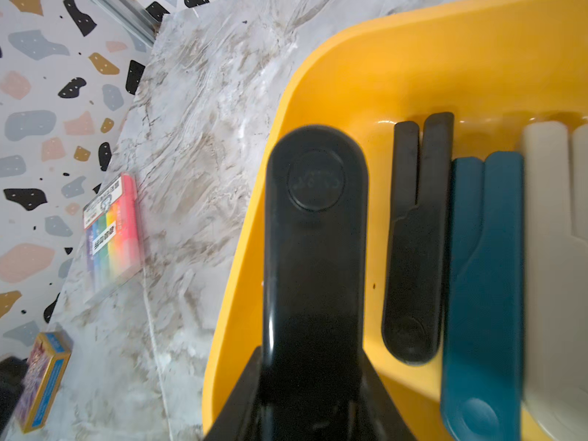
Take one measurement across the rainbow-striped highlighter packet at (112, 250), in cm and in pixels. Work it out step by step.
True size ~ 13.6 cm
Edges: (111, 182), (114, 289)
Size in pixels = sqrt((114 - 111)**2 + (289 - 182)**2) = 107 px
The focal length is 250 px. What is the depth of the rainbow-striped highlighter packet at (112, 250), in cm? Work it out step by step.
Distance from the camera = focal length * true size / size in pixels = 250 * 13.6 / 107 = 31.8 cm
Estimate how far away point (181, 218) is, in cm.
28.6
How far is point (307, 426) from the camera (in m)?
0.069
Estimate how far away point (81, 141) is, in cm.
39.9
